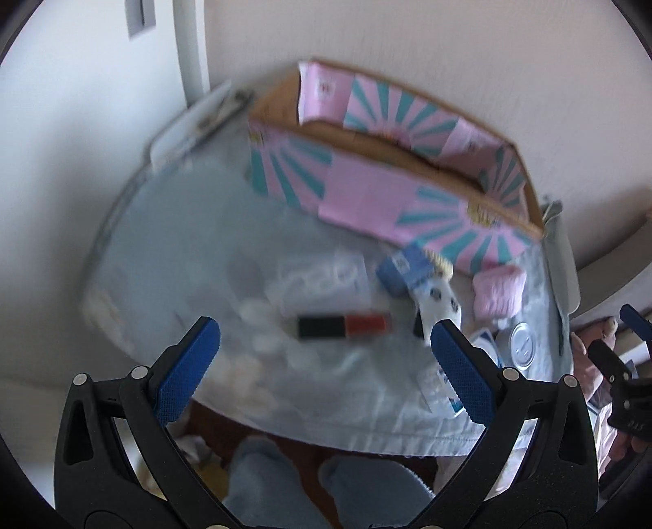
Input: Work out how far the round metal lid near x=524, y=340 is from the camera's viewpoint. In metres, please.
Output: Approx. 0.221 metres.
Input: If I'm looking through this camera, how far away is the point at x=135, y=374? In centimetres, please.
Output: Approx. 6.1 centimetres.
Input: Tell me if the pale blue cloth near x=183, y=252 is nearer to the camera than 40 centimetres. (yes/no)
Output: Yes.
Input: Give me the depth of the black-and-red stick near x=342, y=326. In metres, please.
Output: Approx. 0.207 metres.
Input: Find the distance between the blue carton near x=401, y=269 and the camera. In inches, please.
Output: Approx. 8.8 inches.
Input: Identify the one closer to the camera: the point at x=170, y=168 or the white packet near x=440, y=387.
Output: The white packet near x=440, y=387.
